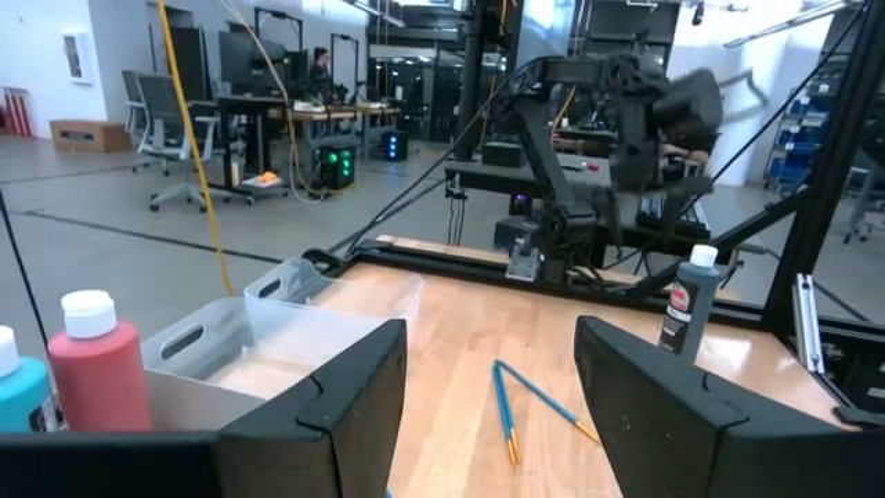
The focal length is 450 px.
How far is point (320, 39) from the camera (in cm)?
549.9
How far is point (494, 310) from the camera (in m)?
0.71
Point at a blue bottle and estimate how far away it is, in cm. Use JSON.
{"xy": [25, 392], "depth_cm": 25.7}
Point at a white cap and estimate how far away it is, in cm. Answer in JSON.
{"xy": [87, 305], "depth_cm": 29.5}
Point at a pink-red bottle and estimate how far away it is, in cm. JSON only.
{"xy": [97, 347], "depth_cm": 29.6}
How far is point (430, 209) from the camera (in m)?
4.72
